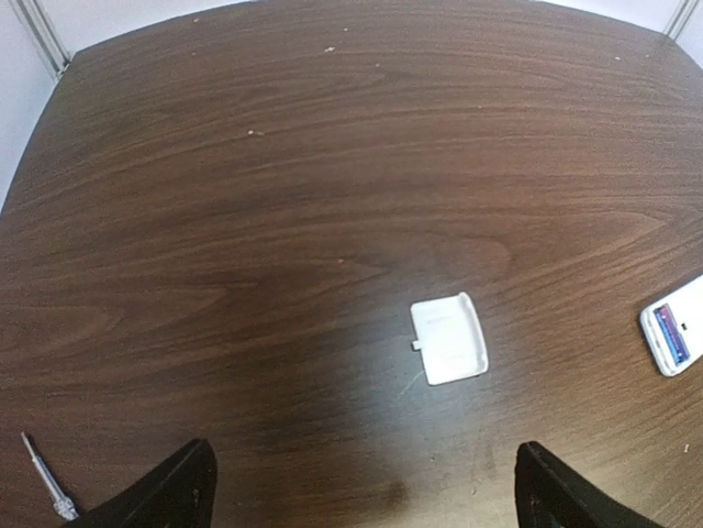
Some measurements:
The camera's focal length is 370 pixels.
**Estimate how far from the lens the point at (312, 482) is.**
17.4 cm

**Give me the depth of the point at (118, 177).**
25.7 cm

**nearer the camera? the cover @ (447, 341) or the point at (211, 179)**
the cover @ (447, 341)

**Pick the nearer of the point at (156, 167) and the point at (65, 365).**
the point at (65, 365)

